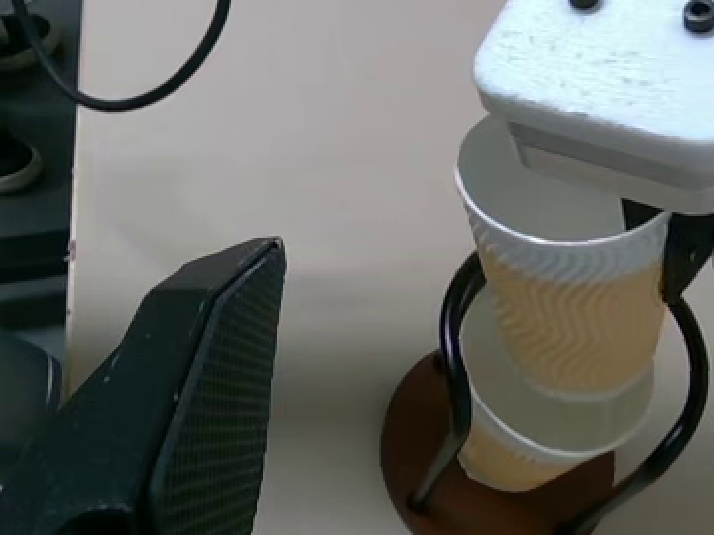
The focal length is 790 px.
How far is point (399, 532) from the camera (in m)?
0.34
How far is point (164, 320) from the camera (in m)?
0.07
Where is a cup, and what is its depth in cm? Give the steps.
Pixel: (573, 278)
Edges: (487, 275), (667, 222)
Size in the image = sqrt((667 - 487)**2 + (275 - 222)**2) = 188 px
True size ~ 5.3 cm
Distance from the camera = focal length * true size / size in the image = 790 * 5.3 / 188 = 22.3 cm
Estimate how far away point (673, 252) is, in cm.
22.3
